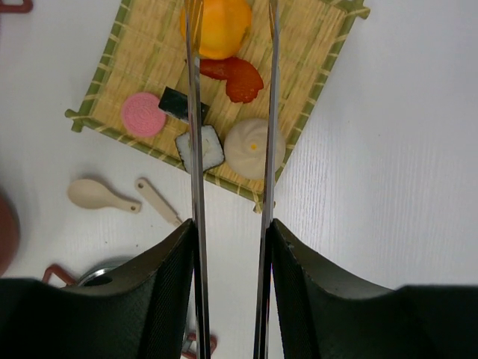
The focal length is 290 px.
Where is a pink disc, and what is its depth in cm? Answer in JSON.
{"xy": [143, 119], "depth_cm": 29.2}
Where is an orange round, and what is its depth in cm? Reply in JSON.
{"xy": [226, 18], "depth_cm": 26.0}
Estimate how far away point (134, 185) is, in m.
0.317
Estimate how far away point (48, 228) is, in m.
0.331
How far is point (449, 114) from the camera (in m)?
0.301
